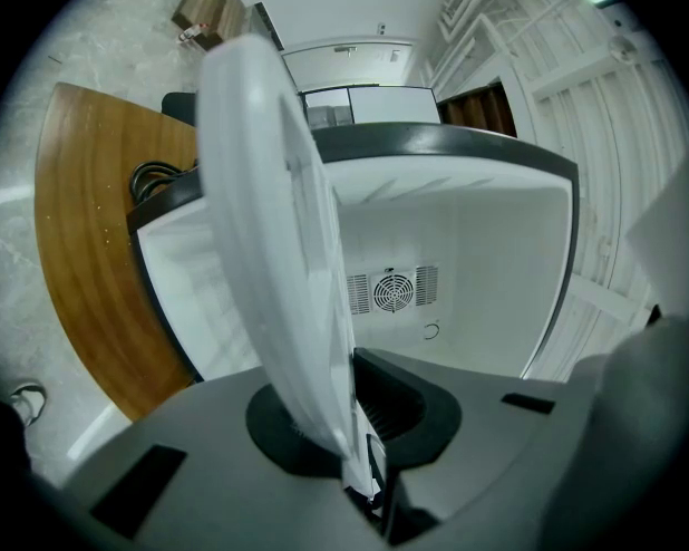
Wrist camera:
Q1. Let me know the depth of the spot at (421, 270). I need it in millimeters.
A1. 329 millimeters

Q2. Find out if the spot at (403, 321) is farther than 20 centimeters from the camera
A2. yes

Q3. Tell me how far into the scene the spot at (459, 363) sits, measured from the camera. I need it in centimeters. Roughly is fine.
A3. 31 centimeters

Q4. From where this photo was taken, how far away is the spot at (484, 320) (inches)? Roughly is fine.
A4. 10 inches

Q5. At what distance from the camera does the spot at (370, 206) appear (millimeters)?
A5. 294 millimeters

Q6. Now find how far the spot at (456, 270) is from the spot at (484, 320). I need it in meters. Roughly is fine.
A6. 0.12 meters

